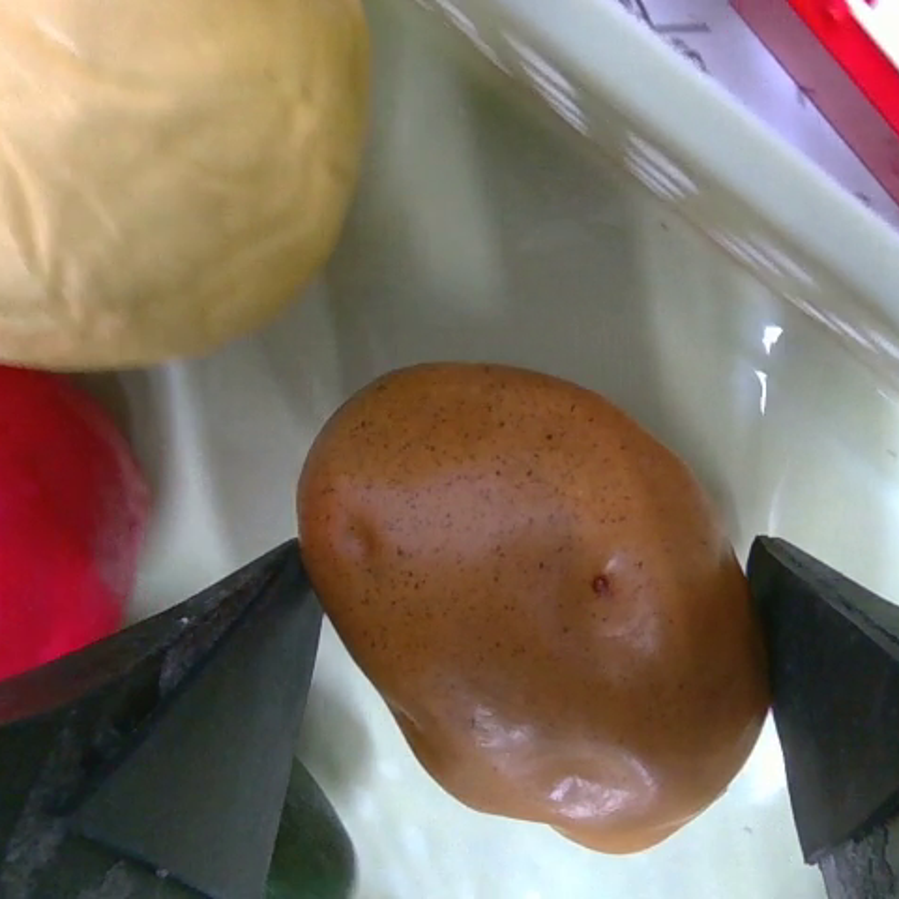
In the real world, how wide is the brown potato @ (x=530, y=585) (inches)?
Approx. 2.2in.
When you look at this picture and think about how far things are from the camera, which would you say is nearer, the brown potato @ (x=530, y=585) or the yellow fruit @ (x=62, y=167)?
The yellow fruit.
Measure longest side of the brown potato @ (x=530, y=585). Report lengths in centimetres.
Approx. 7.8cm.
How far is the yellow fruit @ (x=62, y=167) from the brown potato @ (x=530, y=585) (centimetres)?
Approx. 7.3cm.
